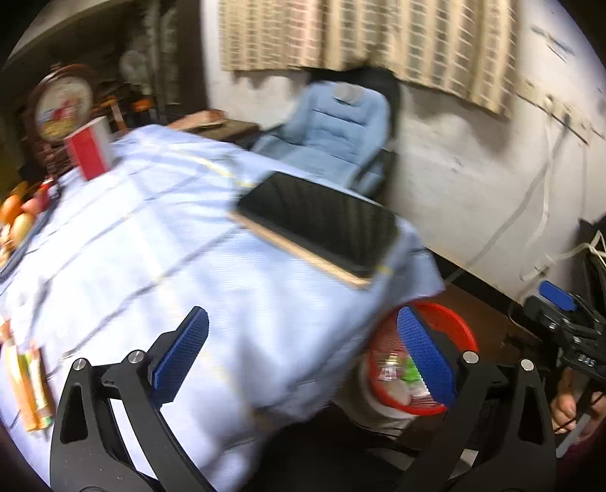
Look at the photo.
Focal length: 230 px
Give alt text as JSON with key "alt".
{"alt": "Wrist camera view of a gripper with blue pads in front of a cloth-covered table, with a chair and curtains behind"}
How far into the scene is the dark tablet at (322, 220), counting from the camera in inches? A rough figure will do.
About 8 inches.
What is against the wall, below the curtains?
a blue padded chair
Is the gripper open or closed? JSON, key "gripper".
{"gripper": "open"}
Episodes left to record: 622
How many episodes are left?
622 episodes
